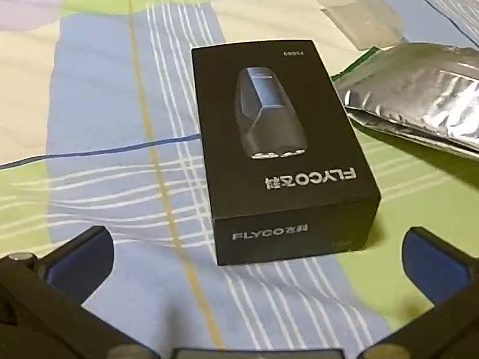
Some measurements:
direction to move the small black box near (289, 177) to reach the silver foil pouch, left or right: right
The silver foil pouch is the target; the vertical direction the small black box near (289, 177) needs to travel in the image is up.
